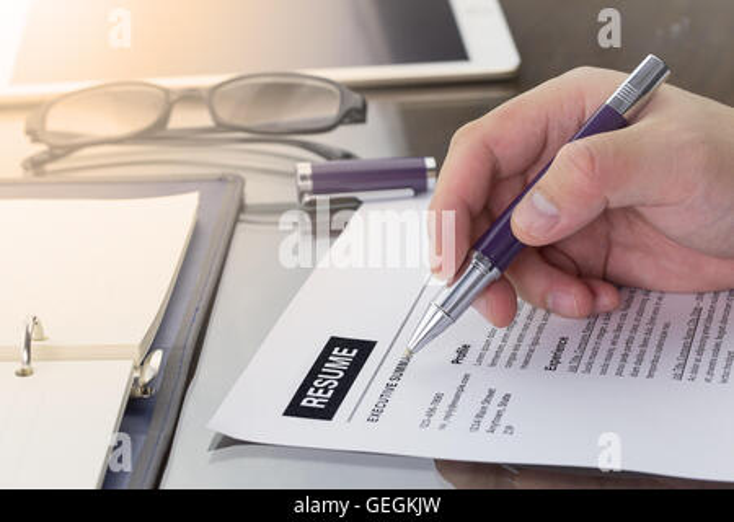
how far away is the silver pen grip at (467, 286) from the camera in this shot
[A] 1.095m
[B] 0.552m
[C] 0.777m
[B]
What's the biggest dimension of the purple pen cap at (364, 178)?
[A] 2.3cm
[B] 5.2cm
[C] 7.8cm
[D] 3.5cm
[B]
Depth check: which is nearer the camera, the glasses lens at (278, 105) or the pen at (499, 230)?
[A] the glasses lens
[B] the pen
[B]
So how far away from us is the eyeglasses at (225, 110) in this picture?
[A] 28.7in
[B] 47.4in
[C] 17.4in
[A]
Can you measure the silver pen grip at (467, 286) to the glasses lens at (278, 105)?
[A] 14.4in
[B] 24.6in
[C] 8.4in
[C]
